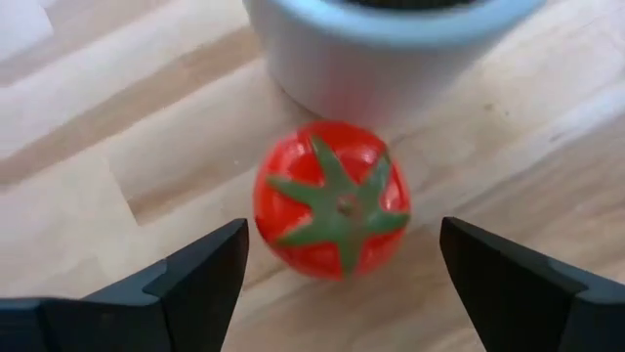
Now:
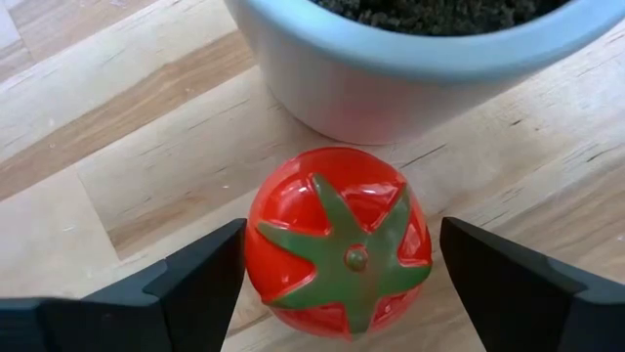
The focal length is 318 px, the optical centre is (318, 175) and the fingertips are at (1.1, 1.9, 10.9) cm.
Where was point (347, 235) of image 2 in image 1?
[339, 186]
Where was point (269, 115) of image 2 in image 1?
[273, 100]
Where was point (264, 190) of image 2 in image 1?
[271, 152]
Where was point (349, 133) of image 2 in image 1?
[343, 113]
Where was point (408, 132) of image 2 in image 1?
[394, 110]
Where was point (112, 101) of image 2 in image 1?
[134, 86]
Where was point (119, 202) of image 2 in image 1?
[139, 175]
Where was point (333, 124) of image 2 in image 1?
[330, 104]
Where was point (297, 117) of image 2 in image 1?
[298, 101]
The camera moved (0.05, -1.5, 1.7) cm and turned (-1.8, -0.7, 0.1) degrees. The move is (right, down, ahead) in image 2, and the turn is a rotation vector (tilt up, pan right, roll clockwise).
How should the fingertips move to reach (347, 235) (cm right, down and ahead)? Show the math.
Match in image 1: (339, 186)
Lens distortion: small
Without the rotation = (339, 186) rotated by (1.8, 0.7, -0.1) degrees = (343, 176)
Shift in y = 176 - 235 = -59 px
Pixels from centre = 176 - 175 = 1 px
Depth = (focal length * move down - pixels from centre * move ahead) / shift = (318 * (-1.5) - 1 * 1.7) / (-59) = (-477 - 1.7) / (-59) = -478.7 / (-59) = 8.1 cm
Right of the camera = (x - centre x) * depth / focal length = (347 - 318) * 8.1 / 318 = 0.7 cm
Down from the camera = (y - centre y) * depth / focal length = (235 - 175) * 8.1 / 318 = 1.5 cm
From the fingertips = (right, down, depth) - fingertips = (0.7, 1.5, 8.1) - (1.1, 1.9, 10.9) = (-0.4, -0.4, -2.8) cm
Is that point where the fingertips would close? maybe
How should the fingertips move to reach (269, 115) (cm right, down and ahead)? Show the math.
Match in image 1: (273, 100)
Lens distortion: small
Without the rotation = (273, 100) rotated by (1.8, 0.7, -0.1) degrees = (276, 90)
Shift in y = 90 - 115 = -25 px
Pixels from centre = 90 - 175 = -85 px
Depth = (focal length * move down - pixels from centre * move ahead) / shift = (318 * (-1.5) - (-85) * 1.7) / (-25) = (-477 - (-144.5)) / (-25) = -332.5 / (-25) = 13.3 cm
Right of the camera = (x - centre x) * depth / focal length = (269 - 318) * 13.3 / 318 = -2.0 cm
Down from the camera = (y - centre y) * depth / focal length = (115 - 175) * 13.3 / 318 = -2.5 cm
From the fingertips = (right, down, depth) - fingertips = (-2.0, -2.5, 13.3) - (1.1, 1.9, 10.9) = (-3.1, -4.4, 2.4) cm
Is that point where the fingertips would close? no
